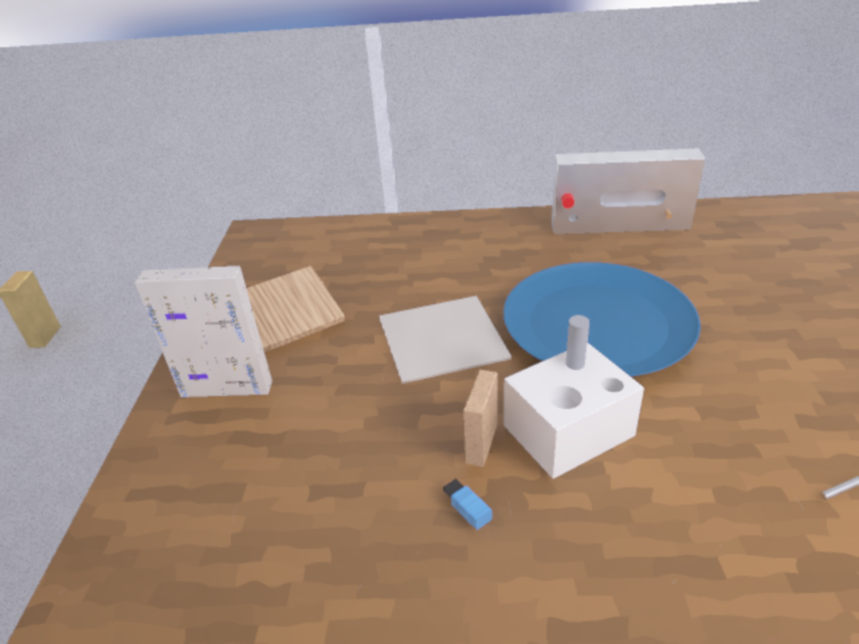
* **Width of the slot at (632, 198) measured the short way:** 20 mm
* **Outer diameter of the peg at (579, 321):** 16 mm
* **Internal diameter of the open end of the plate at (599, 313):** 189 mm
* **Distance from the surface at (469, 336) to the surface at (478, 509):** 219 mm
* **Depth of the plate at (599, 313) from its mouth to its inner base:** 12 mm
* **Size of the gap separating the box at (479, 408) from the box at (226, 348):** 203 mm
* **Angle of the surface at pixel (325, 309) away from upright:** 75°
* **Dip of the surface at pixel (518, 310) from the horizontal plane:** 22°
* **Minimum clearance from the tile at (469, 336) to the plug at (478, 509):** 132 mm
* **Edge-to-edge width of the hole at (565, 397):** 26 mm
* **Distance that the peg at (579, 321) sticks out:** 45 mm
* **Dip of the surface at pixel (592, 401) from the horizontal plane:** 0°
